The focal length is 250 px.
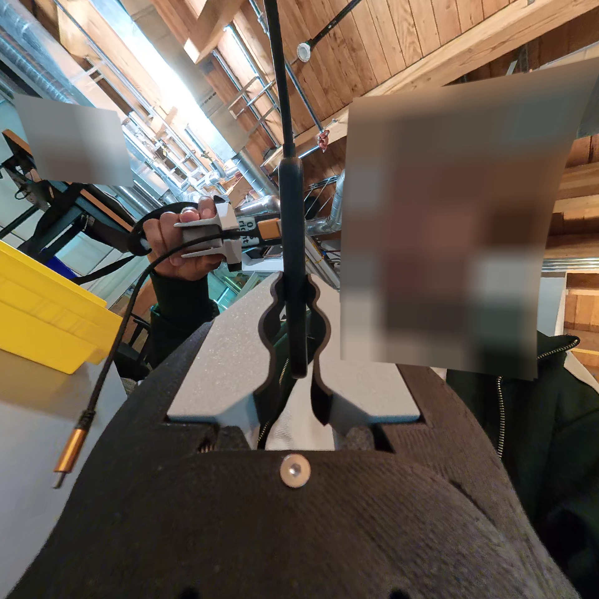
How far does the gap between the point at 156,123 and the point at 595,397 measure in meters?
5.04

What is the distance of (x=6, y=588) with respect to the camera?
0.11 meters

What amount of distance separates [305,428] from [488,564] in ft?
0.97

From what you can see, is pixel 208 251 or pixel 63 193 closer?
pixel 208 251

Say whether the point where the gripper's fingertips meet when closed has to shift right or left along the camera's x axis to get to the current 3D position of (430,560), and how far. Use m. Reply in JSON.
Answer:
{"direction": "right", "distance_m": 0.021}

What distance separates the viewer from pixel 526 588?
0.122 feet

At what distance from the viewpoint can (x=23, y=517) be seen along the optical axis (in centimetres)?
14.3

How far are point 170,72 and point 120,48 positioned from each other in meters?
2.15

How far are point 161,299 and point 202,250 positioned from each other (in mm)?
134

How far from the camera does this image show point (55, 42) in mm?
3231

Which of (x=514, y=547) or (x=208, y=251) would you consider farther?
(x=208, y=251)

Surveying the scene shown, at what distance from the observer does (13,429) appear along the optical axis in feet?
0.67

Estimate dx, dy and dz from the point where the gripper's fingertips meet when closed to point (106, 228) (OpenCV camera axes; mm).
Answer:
(-1432, -511, 1709)

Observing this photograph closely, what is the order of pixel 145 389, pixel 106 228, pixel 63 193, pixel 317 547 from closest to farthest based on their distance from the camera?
pixel 317 547
pixel 145 389
pixel 63 193
pixel 106 228

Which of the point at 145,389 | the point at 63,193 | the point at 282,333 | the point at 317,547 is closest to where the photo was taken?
the point at 317,547

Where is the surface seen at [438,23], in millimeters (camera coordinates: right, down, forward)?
(967, -1922, 1752)

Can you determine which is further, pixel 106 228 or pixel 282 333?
pixel 106 228

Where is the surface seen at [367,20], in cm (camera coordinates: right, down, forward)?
(52.2, -212.5, 191.6)

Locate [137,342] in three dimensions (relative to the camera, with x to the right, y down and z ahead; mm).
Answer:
(-1560, 410, 2419)

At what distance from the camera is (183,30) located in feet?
8.73

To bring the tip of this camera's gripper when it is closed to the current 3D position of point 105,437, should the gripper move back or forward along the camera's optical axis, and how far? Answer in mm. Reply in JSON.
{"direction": "back", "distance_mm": 94}

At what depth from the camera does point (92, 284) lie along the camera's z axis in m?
4.92

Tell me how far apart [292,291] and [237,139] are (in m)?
3.05

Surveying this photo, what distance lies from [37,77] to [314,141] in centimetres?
439.4

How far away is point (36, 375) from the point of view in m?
0.31

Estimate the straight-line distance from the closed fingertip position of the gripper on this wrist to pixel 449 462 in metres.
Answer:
0.11

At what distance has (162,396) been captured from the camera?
0.07 m
